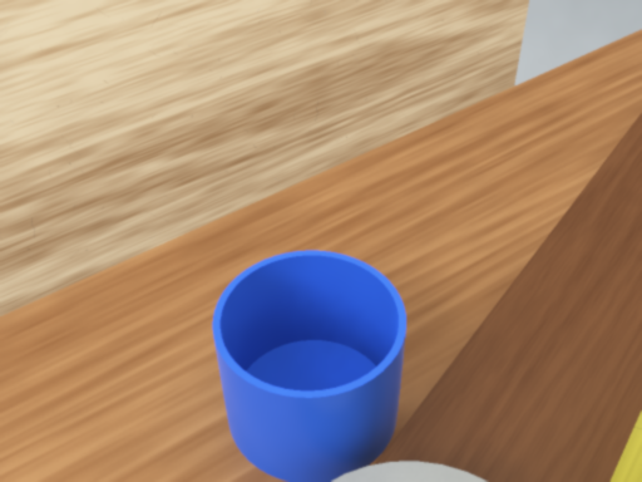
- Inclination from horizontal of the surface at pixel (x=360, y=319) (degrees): 90°
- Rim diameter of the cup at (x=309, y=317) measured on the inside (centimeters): 6.3 cm
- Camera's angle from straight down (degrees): 47°
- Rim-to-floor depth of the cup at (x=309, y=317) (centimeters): 5.0 cm
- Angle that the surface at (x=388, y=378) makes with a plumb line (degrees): 0°
